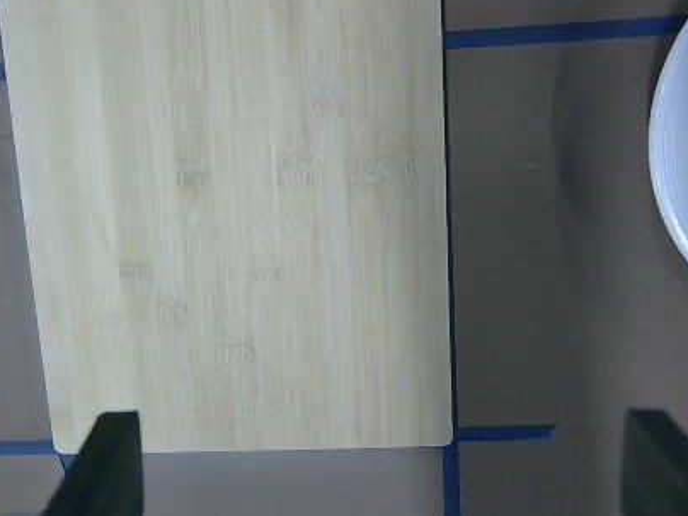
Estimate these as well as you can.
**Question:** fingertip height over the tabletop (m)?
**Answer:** about 0.292 m

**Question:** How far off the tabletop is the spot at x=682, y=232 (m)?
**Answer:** about 0.033 m

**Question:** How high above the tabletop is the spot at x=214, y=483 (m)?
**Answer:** about 0.000 m

